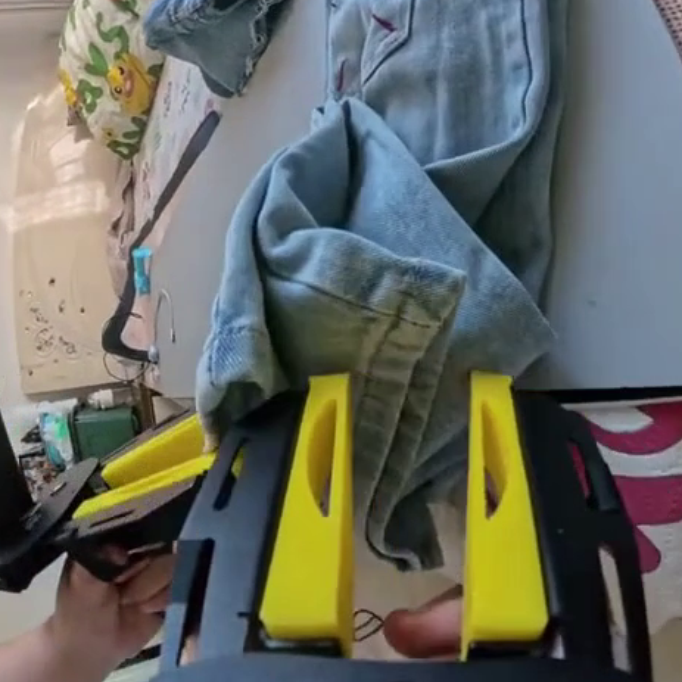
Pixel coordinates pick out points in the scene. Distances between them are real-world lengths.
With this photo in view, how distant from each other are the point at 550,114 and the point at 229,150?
493mm

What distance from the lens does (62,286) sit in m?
1.705

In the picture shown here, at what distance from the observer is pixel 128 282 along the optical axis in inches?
57.72

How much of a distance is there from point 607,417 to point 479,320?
0.264ft

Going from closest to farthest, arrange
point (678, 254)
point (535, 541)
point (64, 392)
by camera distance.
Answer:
1. point (535, 541)
2. point (678, 254)
3. point (64, 392)

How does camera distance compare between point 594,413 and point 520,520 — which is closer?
point 520,520

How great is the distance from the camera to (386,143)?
0.178m

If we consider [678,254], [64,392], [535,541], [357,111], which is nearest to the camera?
[535,541]

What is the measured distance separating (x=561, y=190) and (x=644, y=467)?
0.129 metres

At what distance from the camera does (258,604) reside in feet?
0.199

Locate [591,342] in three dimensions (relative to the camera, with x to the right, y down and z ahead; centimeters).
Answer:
(10.6, -0.1, 15.7)

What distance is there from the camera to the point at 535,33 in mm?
140

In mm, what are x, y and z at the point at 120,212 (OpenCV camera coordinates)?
(-910, -531, 1561)

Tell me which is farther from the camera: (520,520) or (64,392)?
(64,392)

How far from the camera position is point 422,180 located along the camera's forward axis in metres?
0.160

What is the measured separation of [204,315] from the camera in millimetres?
715

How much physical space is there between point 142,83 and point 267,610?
58.65 inches

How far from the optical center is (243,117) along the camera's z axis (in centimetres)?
49.6

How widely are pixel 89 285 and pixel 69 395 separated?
49.7 cm

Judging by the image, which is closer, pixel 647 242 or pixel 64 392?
pixel 647 242

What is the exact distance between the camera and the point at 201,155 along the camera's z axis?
2.217ft

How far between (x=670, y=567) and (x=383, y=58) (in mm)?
304

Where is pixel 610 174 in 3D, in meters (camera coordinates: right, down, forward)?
(0.108, -0.072, 0.141)
